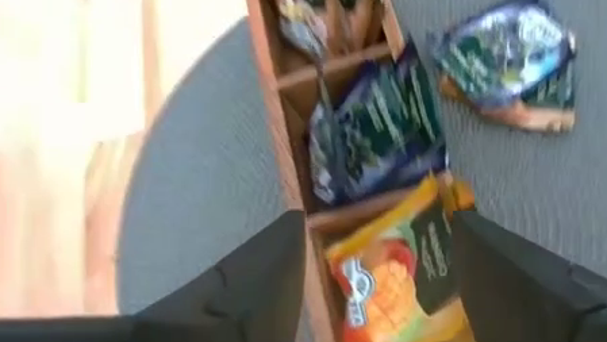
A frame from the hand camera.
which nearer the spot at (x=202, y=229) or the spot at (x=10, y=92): The spot at (x=202, y=229).
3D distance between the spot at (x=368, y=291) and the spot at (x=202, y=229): 0.129 meters.
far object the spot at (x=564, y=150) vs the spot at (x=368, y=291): The spot at (x=564, y=150).
